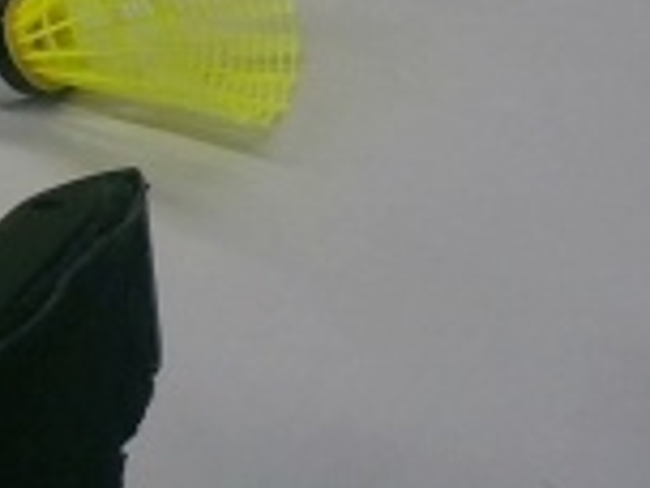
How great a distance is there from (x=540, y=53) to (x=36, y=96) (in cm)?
13.1

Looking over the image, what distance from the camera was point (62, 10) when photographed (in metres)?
0.221

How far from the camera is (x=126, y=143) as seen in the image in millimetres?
230

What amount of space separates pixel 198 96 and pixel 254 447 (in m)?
0.087

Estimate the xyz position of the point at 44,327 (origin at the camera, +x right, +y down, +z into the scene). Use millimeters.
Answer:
(-21, 6, 75)

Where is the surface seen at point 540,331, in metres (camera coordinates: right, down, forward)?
(0.041, 0.016, 0.172)

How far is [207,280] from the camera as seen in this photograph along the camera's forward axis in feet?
0.635

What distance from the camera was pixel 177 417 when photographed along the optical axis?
17.1cm

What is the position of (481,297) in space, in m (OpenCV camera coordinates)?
(0.031, 0.010, 0.180)

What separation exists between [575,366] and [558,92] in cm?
8.3

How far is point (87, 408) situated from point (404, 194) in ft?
0.424

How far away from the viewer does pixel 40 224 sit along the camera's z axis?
0.086 m

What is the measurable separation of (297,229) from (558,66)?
82 millimetres

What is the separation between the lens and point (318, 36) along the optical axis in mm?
253

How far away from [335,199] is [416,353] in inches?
1.83

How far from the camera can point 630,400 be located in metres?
0.159

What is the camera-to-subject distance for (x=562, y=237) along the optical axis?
0.617ft

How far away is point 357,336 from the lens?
0.583 ft
